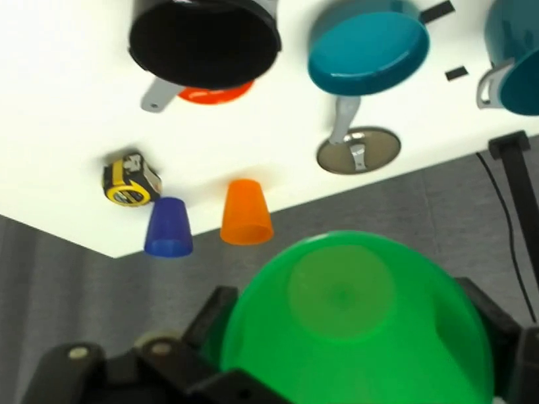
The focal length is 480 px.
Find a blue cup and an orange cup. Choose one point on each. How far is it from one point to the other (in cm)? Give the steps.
Blue cup: at (168, 226), depth ≈ 73.4 cm
Orange cup: at (246, 213), depth ≈ 69.5 cm
Difference in the image plane ≈ 11.9 cm
Depth difference = 73.4 - 69.5 = 3.9 cm
Total distance = √(difference in the image plane² + depth difference²) = √(11.9² + 3.9²) = 12.5 cm
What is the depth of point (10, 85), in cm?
52.8
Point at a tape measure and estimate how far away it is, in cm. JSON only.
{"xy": [132, 180], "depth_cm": 62.6}
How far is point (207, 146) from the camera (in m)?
0.64
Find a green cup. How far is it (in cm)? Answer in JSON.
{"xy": [344, 368], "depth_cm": 16.1}
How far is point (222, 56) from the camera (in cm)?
38.9
